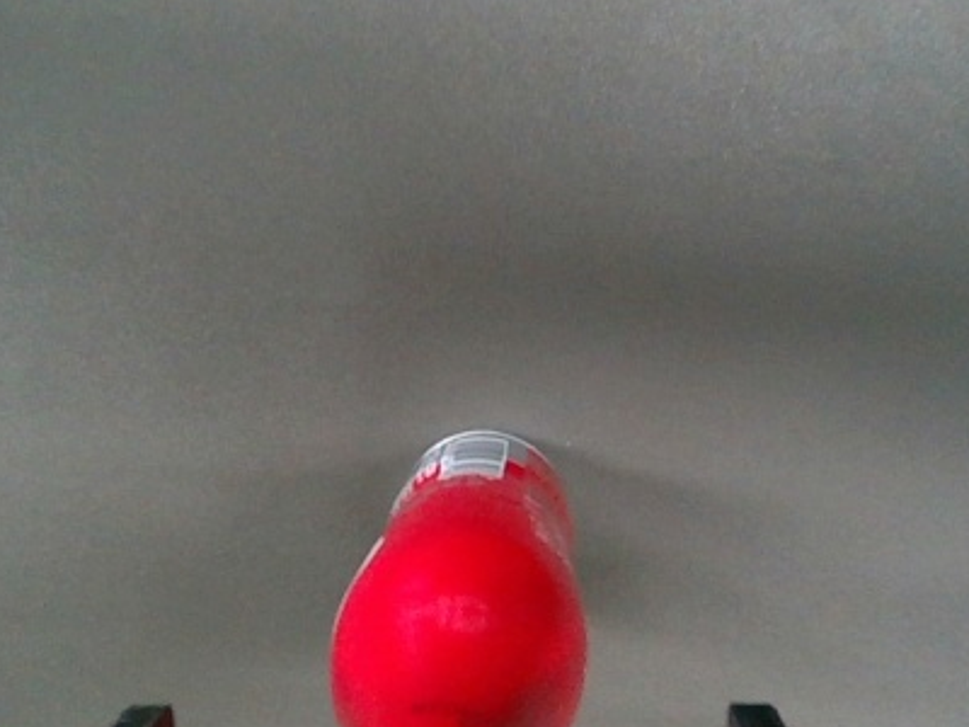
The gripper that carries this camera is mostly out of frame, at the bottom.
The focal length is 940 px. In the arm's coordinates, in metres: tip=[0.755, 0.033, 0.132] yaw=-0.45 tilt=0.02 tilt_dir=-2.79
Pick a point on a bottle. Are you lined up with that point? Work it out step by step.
Bottle: pixel (454, 655)
Going straight down, the gripper lands at: (441, 722)
Offset right in the image ≈ 0.002 m
Offset up in the image ≈ 0.013 m
Image right, in the arm's axes = (cos(yaw), sin(yaw)) = (cos(-0.45), sin(-0.45)) = (0.900, -0.435)
Image up, in the arm's axes = (-sin(yaw), cos(yaw)) = (0.435, 0.900)
Move = offset right × image right + offset up × image up = 0.002 × (0.900, -0.435) + 0.013 × (0.435, 0.900) = (0.007, 0.011) m
Target = tip + move = (0.755, 0.033) + (0.007, 0.011) = (0.762, 0.044) m
Length of the move = √(0.007² + 0.011²) = 0.013 m
Lined up (within 0.02 m)? 0.013 < 0.02, so yes
